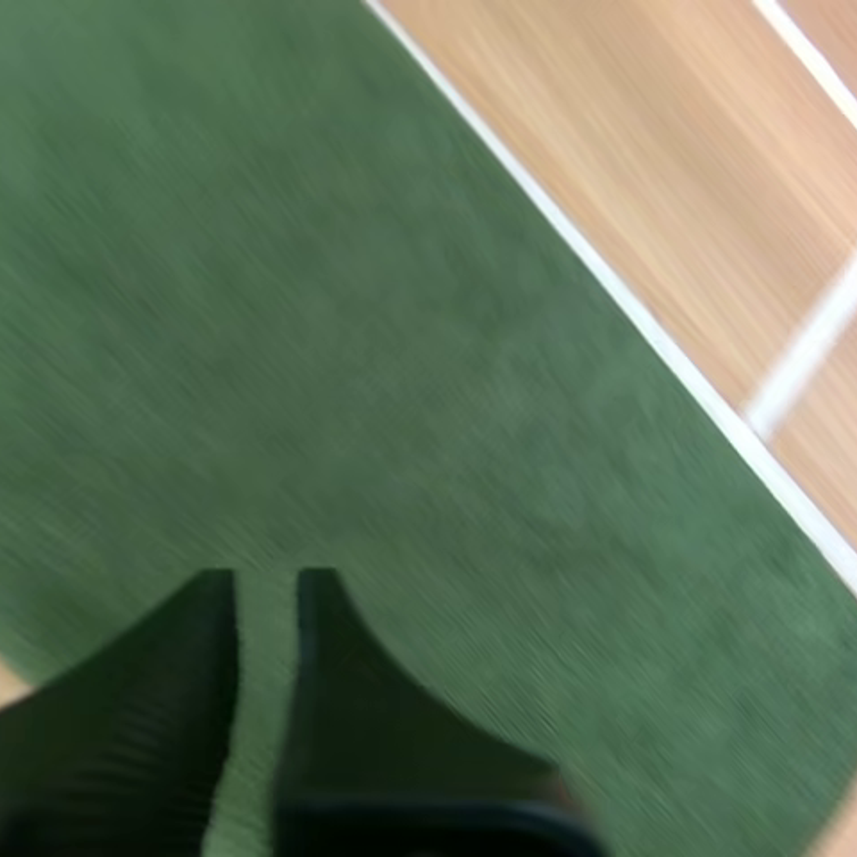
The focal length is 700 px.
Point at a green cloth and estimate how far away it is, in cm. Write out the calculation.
Position in the image: (295, 322)
Opposite edges: (13, 665), (530, 202)
Apparent span = √((530 − 13)² + (665 − 202)²) = 694 px
Real span ≈ 21.0 cm
Depth = focal length × real span ÷ apparent span = 700 × 21.0 ÷ 694 = 21.2 cm
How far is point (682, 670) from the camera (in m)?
0.214
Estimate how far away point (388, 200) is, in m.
0.225
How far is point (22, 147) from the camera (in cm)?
19.7
